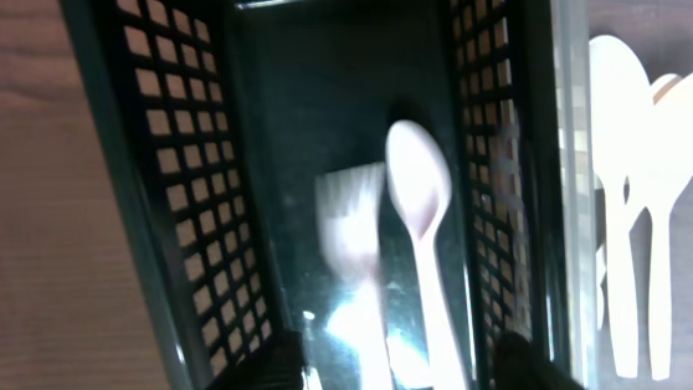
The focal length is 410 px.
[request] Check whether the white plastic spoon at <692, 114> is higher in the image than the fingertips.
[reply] Yes.
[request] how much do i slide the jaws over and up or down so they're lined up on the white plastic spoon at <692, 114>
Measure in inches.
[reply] Right by 5.3 in, then up by 1.2 in.
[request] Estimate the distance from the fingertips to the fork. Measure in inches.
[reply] 4.4 in.
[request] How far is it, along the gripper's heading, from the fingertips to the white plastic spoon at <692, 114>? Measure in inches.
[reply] 4.3 in.
